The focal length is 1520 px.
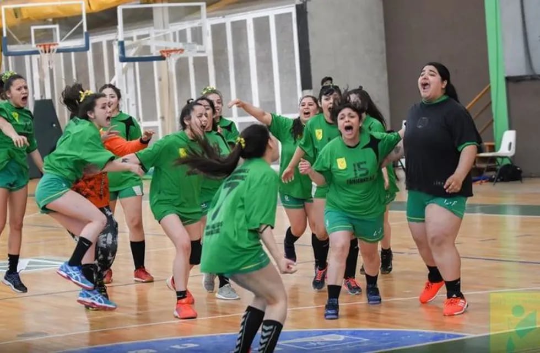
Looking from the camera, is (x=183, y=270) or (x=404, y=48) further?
(x=404, y=48)

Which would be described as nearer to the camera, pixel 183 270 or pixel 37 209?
pixel 183 270

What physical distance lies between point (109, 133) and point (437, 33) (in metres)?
19.0

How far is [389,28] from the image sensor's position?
32.8m

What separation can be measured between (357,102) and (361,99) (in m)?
0.61

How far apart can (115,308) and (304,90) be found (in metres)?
20.7

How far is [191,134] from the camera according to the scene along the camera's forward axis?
11.9 m

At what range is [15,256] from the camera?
13.8m

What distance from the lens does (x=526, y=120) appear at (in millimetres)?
27761

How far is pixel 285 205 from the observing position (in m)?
14.2

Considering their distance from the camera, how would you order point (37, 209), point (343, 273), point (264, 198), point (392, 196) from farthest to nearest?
point (37, 209) → point (392, 196) → point (343, 273) → point (264, 198)

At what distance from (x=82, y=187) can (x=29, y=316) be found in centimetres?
113

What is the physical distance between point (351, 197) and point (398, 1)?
21.3 metres

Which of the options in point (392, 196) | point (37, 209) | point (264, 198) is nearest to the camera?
point (264, 198)

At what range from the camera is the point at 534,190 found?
79.1 feet

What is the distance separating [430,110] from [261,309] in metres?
2.88

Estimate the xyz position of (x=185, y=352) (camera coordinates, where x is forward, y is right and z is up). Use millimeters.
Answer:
(9715, -542, -1124)

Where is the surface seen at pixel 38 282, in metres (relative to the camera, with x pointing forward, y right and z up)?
(15.02, -2.29, -1.04)

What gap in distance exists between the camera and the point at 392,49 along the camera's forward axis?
32684 mm

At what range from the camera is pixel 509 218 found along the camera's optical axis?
19.2 meters

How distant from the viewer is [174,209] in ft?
39.1

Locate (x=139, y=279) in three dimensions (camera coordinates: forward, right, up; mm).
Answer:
(14519, -1247, -984)

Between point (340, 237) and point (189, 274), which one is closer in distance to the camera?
point (340, 237)
